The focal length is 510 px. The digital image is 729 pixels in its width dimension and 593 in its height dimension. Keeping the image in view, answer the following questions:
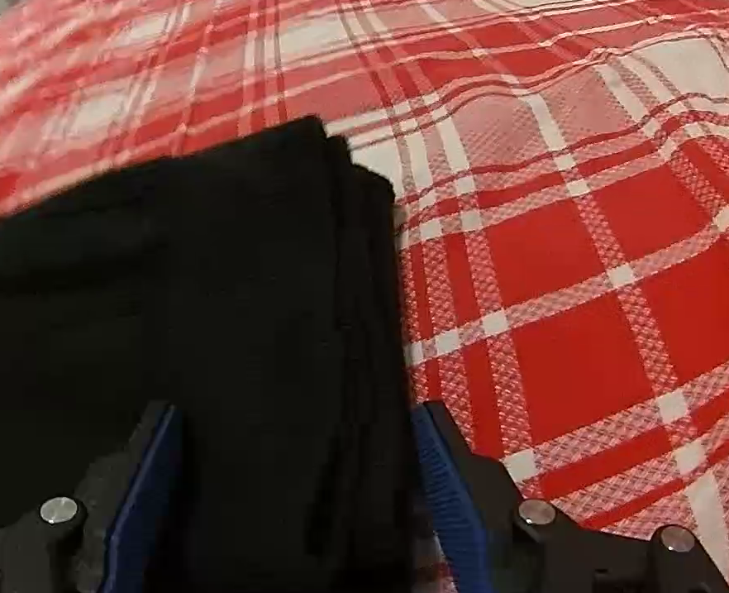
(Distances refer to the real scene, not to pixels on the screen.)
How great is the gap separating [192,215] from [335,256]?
0.153 ft

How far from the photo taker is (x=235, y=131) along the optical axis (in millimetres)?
236

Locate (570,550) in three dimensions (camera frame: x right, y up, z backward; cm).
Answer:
(3.3, -3.9, -6.8)

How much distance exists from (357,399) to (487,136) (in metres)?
0.119

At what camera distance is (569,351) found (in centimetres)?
12.2

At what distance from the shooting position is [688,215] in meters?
0.129

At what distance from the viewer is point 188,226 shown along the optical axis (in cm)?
14.2

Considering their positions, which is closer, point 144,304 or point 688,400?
point 688,400

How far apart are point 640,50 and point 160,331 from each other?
224mm

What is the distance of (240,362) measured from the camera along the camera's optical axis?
121 millimetres

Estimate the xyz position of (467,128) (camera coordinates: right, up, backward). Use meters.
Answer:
(0.042, 0.065, -0.190)

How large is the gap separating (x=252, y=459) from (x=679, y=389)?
0.100 meters

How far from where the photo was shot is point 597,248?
13.8cm

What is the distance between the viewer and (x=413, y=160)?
0.188 meters

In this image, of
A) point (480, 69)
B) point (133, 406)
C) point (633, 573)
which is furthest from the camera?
point (480, 69)

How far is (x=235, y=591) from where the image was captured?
93 millimetres

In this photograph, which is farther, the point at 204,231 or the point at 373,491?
the point at 204,231

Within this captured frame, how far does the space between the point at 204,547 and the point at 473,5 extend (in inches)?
13.14

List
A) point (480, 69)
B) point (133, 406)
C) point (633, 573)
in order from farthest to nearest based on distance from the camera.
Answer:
1. point (480, 69)
2. point (133, 406)
3. point (633, 573)

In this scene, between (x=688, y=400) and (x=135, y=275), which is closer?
(x=688, y=400)

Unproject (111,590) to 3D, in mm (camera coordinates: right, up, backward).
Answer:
(-35, -43, -58)

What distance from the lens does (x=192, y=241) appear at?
0.461 feet

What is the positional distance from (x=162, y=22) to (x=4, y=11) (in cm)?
234.5
